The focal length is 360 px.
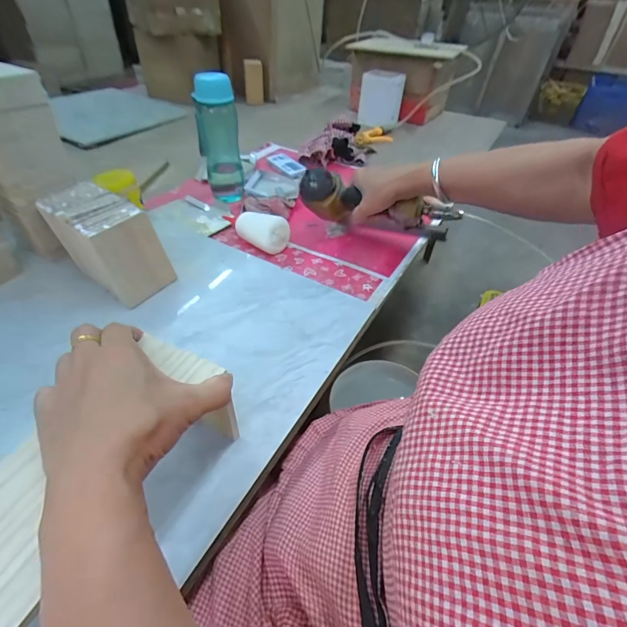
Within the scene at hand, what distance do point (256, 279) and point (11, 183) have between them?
34.9 cm

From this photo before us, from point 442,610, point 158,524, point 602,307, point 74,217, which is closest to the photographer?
point 442,610

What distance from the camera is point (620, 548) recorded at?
102 millimetres

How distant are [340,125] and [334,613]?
105.6cm

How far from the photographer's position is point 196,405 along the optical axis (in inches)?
9.62

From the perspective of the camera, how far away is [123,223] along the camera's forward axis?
470 mm

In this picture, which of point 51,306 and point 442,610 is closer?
point 442,610

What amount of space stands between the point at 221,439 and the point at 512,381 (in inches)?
11.40

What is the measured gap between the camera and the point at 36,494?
8.58 inches

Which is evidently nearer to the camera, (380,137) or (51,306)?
(51,306)

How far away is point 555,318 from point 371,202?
0.40 metres

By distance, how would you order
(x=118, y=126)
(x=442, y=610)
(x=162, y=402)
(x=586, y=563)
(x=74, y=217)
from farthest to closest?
(x=118, y=126) > (x=74, y=217) > (x=162, y=402) > (x=442, y=610) > (x=586, y=563)

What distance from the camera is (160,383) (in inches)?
9.48

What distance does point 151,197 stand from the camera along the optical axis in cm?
79.4

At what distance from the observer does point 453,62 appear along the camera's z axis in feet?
3.65

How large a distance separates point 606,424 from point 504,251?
1557mm

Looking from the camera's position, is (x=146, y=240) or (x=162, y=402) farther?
(x=146, y=240)

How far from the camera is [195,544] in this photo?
0.998ft

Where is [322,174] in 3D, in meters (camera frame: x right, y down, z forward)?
(0.015, -0.222, 0.567)

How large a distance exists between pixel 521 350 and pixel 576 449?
0.05m

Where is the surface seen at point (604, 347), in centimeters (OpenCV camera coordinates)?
(12.7, 1.5, 15.5)

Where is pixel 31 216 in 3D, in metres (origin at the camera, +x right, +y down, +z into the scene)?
(-0.408, -0.140, 0.516)

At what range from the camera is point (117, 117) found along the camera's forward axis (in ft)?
3.50
